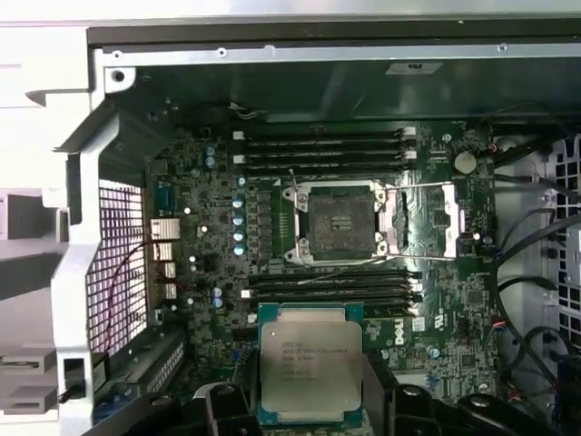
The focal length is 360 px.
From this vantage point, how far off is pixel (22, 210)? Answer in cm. 30.6 centimetres
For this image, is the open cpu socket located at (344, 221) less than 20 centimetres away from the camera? no
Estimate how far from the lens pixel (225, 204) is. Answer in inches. 12.7 inches
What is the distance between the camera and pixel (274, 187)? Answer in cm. 32.3 centimetres
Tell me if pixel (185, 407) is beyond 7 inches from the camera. no
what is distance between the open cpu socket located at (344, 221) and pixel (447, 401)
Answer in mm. 193 millimetres
